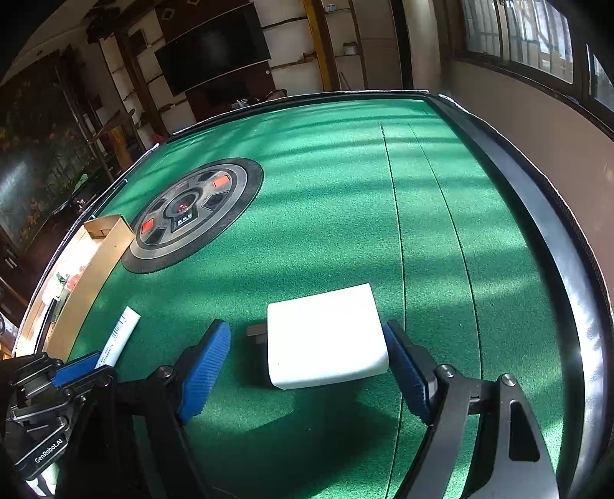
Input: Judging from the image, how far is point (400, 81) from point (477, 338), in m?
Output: Around 2.210 meters.
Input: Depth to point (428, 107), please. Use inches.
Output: Around 14.8 inches.
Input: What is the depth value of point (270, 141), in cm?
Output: Around 36.3 centimeters.
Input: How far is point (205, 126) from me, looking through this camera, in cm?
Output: Around 59.1 centimeters.
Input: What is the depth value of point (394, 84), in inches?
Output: Around 60.2 inches.
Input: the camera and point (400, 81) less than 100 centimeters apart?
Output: No.
